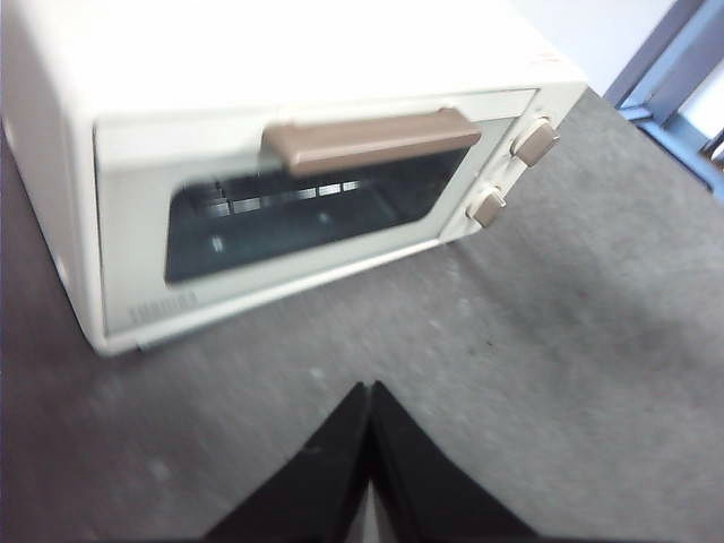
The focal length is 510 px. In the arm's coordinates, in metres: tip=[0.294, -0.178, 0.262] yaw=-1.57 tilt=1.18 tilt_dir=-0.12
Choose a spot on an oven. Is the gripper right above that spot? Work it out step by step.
Oven: pixel (294, 170)
Where the gripper would land: below the picture
Offset right in the picture: about -0.028 m
Offset up in the picture: about 0.141 m
Picture right, in the arm's axes = (cos(yaw), sin(yaw)) = (cos(-1.57), sin(-1.57)) = (0.001, -1.000)
Picture up, in the arm's axes = (-sin(yaw), cos(yaw)) = (1.000, 0.001)
Move = offset right * picture right + offset up * picture up = -0.028 * (0.001, -1.000) + 0.141 * (1.000, 0.001) = (0.141, 0.028) m
New position = tip + move = (0.294, -0.178) + (0.141, 0.028) = (0.435, -0.150) m
Length of the move = sqrt(0.141^2 + 0.028^2) = 0.144 m
Lined up (within 0.02 m)? 0.144 >= 0.02, so no
